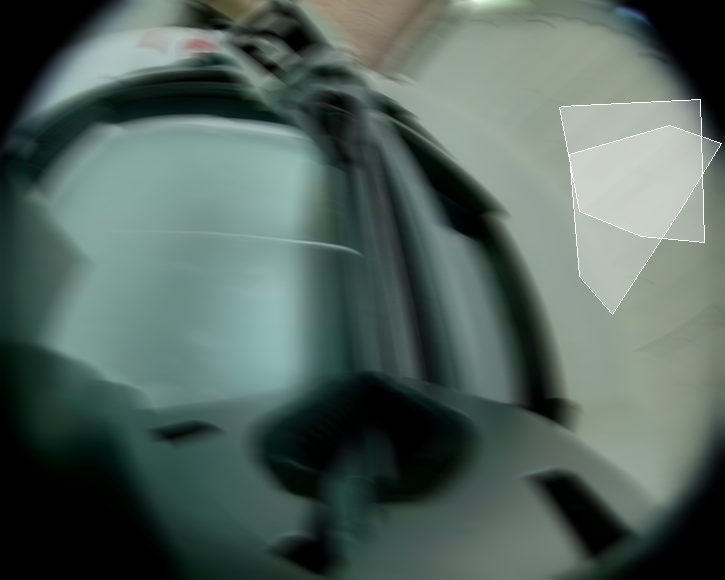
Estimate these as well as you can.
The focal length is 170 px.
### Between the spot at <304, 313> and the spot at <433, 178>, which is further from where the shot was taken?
The farther one is the spot at <433, 178>.

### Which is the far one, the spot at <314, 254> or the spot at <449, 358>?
The spot at <314, 254> is more distant.

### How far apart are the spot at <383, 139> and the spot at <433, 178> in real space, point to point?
Approximately 40.3cm.

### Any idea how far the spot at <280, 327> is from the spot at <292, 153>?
Just about 34.1cm.

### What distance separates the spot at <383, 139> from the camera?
That's 20.5cm.

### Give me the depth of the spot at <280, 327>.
About 15.3cm from the camera.

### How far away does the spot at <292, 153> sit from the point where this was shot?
Somewhere near 27.4cm.

